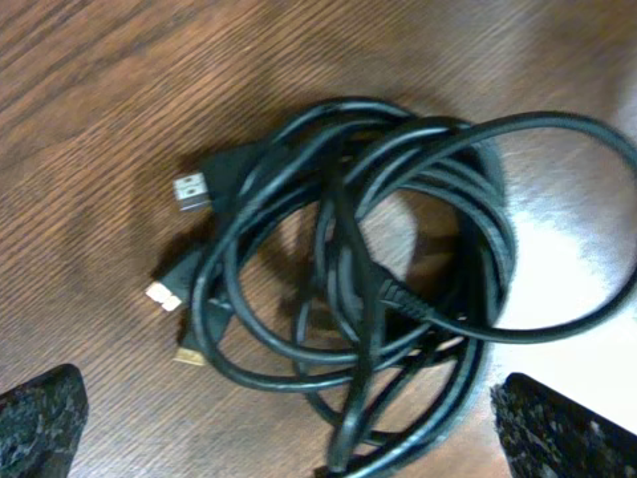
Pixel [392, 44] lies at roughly 16.7 cm from the camera.
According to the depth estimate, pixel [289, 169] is 13.9 cm from the camera.
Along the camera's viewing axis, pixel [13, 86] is 13.4 cm out.
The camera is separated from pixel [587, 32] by 19.1 cm.
